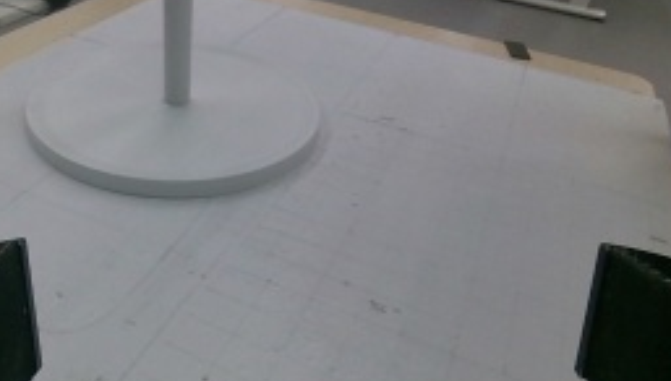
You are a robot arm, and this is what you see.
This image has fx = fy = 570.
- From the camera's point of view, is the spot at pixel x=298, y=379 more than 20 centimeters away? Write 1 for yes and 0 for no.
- 1
